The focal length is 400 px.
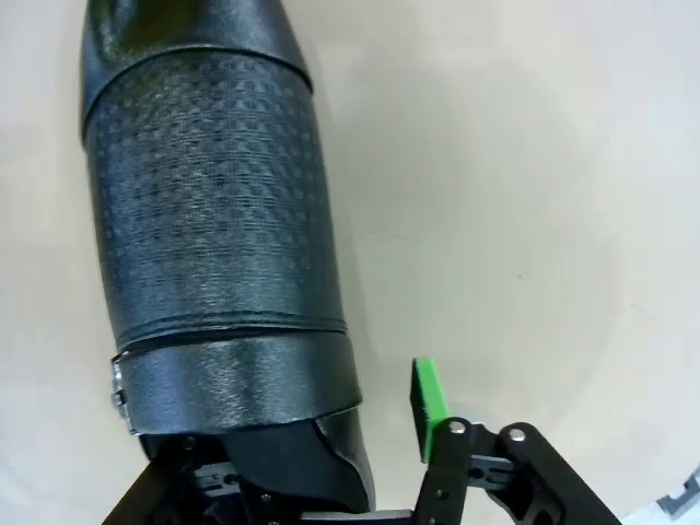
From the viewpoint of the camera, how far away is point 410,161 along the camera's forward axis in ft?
0.491

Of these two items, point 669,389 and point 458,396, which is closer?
point 458,396

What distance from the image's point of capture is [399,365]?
0.192 metres

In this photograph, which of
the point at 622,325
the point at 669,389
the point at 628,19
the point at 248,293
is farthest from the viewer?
the point at 669,389

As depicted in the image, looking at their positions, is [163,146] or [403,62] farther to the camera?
[403,62]

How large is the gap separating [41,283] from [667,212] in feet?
1.098

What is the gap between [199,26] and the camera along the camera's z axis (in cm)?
8.6

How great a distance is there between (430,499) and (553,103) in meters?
0.152

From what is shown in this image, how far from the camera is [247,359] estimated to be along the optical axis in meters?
0.082

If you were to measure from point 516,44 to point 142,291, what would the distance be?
0.512 feet

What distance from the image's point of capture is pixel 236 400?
0.263 ft

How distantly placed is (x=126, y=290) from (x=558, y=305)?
0.619ft

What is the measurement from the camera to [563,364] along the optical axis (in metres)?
0.202

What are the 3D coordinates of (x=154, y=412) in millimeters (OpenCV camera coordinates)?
(-46, 34, 82)

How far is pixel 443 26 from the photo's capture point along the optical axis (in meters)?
0.127

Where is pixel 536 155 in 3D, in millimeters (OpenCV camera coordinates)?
(79, -48, 150)

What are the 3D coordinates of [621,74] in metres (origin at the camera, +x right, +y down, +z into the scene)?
(0.124, -0.089, 0.134)

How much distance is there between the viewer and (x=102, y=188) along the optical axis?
92mm

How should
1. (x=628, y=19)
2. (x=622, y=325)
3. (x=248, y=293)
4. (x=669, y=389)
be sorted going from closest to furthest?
(x=248, y=293) → (x=628, y=19) → (x=622, y=325) → (x=669, y=389)

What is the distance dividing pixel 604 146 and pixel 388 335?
5.34 inches

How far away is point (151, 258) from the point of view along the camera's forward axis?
8.6 centimetres

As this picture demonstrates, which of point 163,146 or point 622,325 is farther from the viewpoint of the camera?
point 622,325

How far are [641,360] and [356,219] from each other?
0.214 metres
